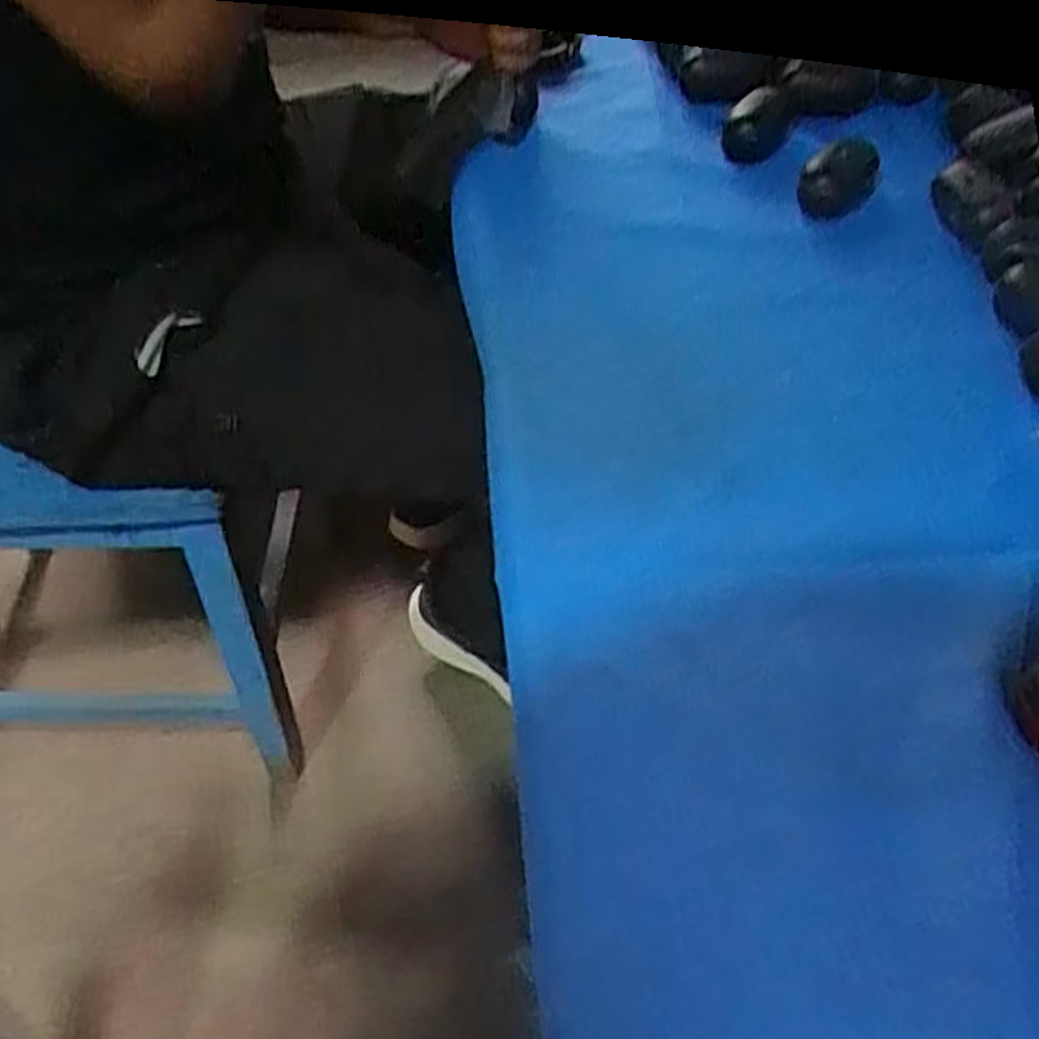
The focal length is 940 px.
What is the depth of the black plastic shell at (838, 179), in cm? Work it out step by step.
Edges: (838, 140), (838, 219)
Physical span ≈ 5.1 cm
Span in pixels = 219 - 140 = 79 px
Depth = focal length * physical span / span in pixels = 940 * 5.1 / 79 = 60.7 cm
